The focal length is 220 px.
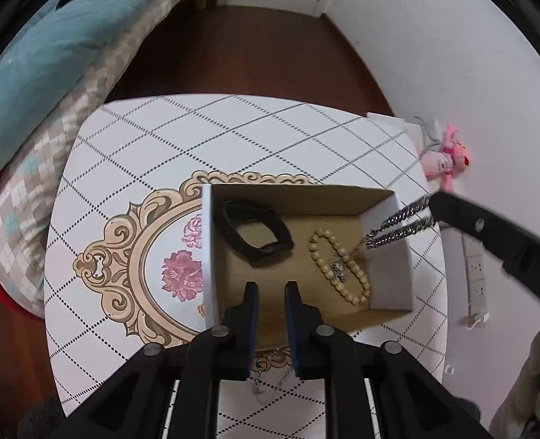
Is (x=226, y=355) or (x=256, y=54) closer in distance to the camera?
(x=226, y=355)

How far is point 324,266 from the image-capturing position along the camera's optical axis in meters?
0.224

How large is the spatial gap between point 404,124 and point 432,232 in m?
0.616

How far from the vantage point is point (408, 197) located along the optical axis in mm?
291

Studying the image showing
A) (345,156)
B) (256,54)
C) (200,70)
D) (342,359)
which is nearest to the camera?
(342,359)

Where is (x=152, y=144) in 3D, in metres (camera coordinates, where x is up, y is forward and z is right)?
(0.094, 0.235, -0.144)

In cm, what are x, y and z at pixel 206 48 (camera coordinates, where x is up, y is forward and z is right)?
(97.3, 94.5, -35.4)

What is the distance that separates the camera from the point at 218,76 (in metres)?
0.878

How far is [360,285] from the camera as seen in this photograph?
0.755 ft

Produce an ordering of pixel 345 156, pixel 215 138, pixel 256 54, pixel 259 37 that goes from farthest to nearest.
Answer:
pixel 259 37 → pixel 256 54 → pixel 345 156 → pixel 215 138

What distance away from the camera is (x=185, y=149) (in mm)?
241

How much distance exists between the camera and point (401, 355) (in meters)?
0.060

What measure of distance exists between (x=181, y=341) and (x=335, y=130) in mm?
328

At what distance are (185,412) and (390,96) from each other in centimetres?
131.7

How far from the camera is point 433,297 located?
9.86 inches

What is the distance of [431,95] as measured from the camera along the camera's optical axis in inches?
25.90

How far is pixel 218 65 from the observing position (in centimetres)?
90.9

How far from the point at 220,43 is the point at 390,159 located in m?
1.247

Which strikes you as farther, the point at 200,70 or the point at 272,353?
the point at 200,70

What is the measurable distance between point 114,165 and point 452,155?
913 millimetres

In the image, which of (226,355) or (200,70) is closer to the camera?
(226,355)

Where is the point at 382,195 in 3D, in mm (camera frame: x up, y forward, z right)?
(25, 202, 113)

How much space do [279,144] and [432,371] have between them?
412mm
